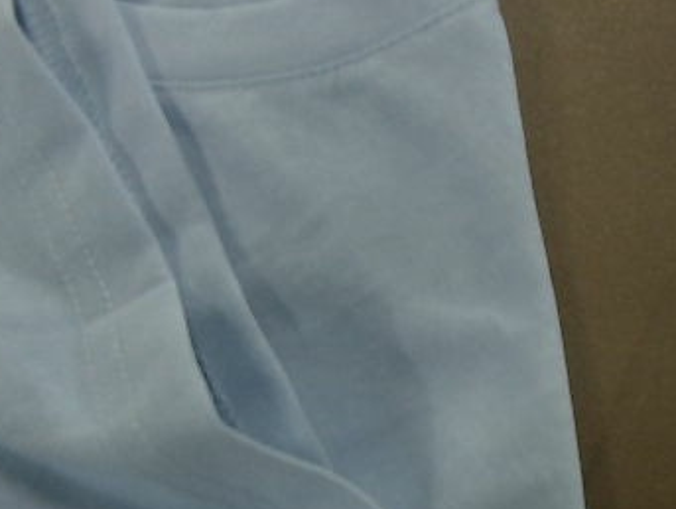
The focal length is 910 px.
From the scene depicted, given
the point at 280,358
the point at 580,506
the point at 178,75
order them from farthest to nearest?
the point at 178,75 > the point at 280,358 > the point at 580,506

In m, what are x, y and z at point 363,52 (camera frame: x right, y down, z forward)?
(0.005, -0.041, 0.188)

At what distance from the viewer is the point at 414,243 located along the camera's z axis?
174 mm

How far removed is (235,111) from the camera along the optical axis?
19.2 centimetres

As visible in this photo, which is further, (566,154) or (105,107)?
(105,107)

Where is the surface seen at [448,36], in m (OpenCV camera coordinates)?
(0.022, -0.043, 0.183)

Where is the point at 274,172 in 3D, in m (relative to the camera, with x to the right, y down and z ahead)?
(-0.012, -0.016, 0.187)

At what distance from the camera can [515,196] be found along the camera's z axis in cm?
17.2

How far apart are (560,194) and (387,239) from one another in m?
0.03

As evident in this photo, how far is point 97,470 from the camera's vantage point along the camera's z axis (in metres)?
0.18

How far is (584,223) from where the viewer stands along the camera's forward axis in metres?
0.17

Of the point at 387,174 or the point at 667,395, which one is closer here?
the point at 667,395

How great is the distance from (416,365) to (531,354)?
0.070 ft

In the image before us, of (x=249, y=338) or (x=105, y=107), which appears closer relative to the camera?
(x=249, y=338)

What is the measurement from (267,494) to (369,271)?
0.150 ft

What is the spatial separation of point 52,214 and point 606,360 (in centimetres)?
11.5

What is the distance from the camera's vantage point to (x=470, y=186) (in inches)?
6.87

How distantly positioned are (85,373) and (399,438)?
0.06 m

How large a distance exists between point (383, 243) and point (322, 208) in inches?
0.58

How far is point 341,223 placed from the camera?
18.0cm

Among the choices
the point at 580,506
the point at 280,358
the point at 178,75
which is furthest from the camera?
the point at 178,75

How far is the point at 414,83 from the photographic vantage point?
0.18 metres

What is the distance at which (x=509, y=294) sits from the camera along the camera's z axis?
0.17 metres
